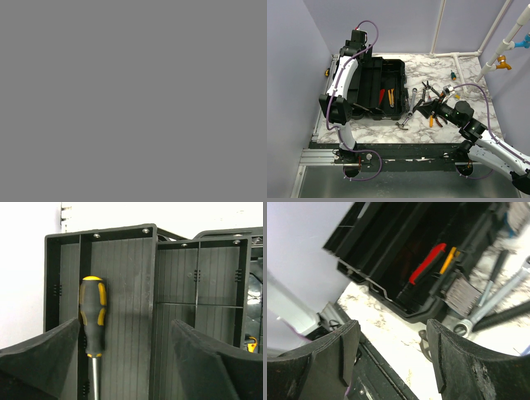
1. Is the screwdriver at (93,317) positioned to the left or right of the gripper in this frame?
left
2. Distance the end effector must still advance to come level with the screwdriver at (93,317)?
about 3.3 centimetres
